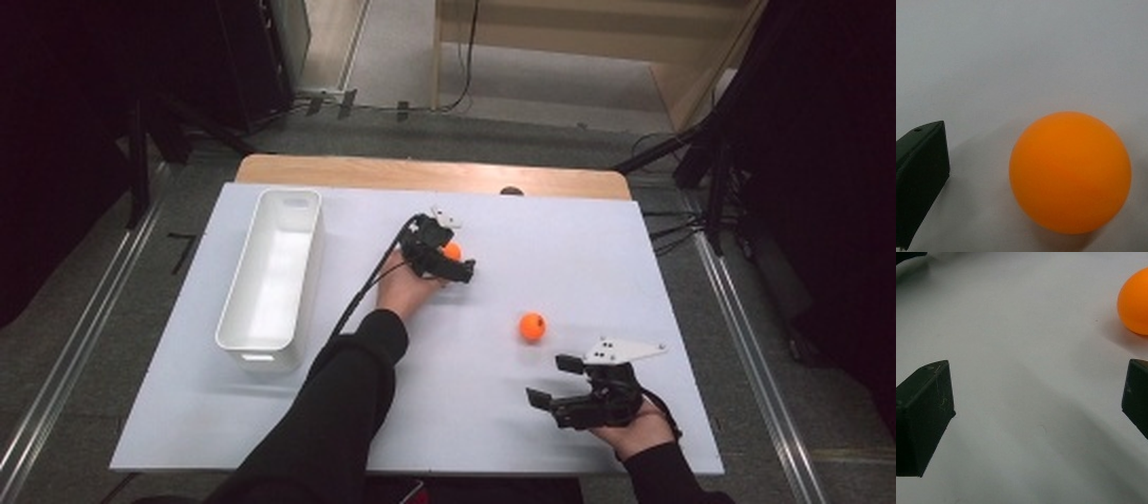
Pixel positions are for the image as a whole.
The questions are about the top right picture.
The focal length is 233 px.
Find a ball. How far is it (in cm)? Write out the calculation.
Location: (1069, 172)
Edges: (1026, 128), (1114, 216)
Size in the image = √((1114 − 1026)² + (216 − 128)²) = 124 px
Physical size ≈ 3.9 cm
Distance = focal length × physical size / size in the image = 233 × 3.9 / 124 = 7.3 cm
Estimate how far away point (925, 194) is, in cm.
7.3
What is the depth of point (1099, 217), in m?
0.07
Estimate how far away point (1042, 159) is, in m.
0.07
